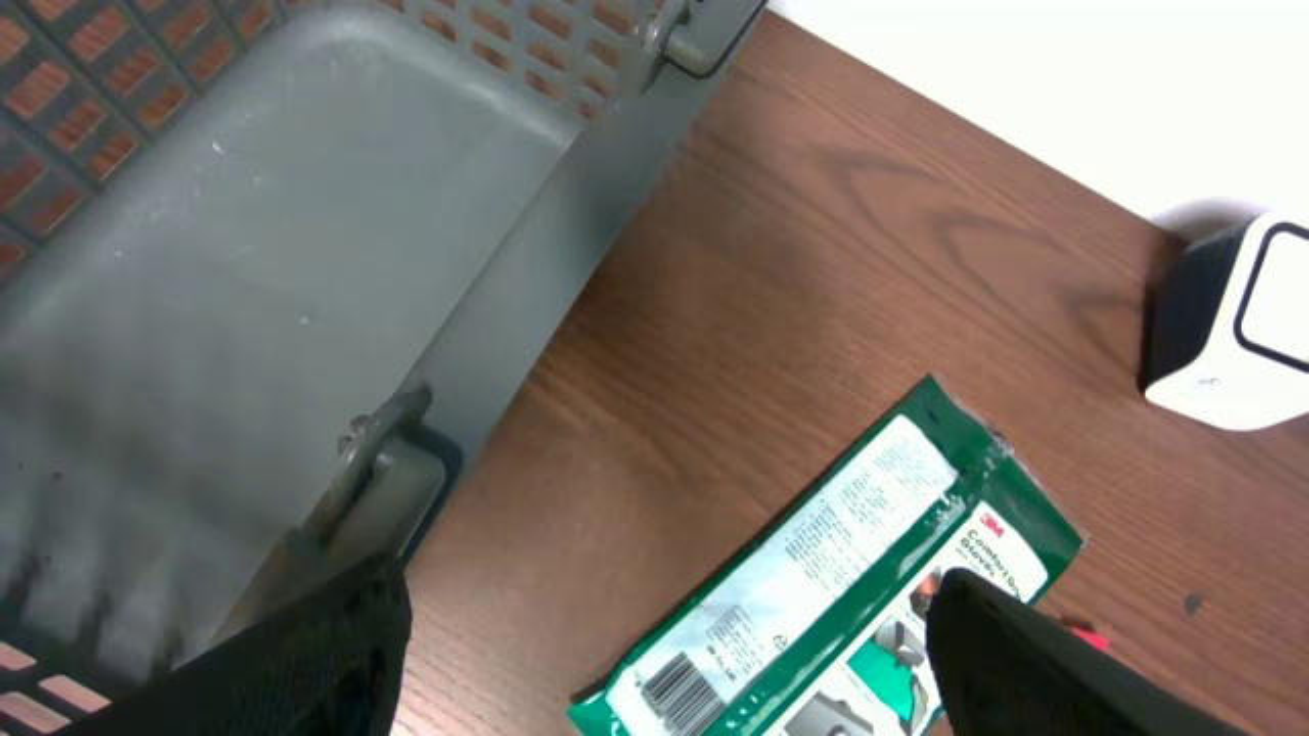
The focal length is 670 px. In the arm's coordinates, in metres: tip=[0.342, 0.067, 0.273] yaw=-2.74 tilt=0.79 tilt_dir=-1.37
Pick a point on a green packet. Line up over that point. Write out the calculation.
Green packet: at (788, 651)
Going straight down, the gripper lands at: (553, 588)
Gap right in the picture ≈ 0.126 m
Gap up in the picture ≈ -0.031 m
Picture right, in the arm's axes = (cos(yaw), sin(yaw)) = (cos(-2.74), sin(-2.74)) = (-0.920, -0.391)
Picture up, in the arm's axes = (-sin(yaw), cos(yaw)) = (0.391, -0.920)
Move = gap right × picture right + gap up × picture up = 0.126 × (-0.920, -0.391) + (-0.031) × (0.391, -0.920) = (-0.128, -0.021) m
New position = tip + move = (0.342, 0.067) + (-0.128, -0.021) = (0.214, 0.046) m
Length of the move = √((-0.128)² + (-0.021)²) = 0.130 m
Already lined up (within 0.02 m)? 0.130 ≥ 0.02, so no
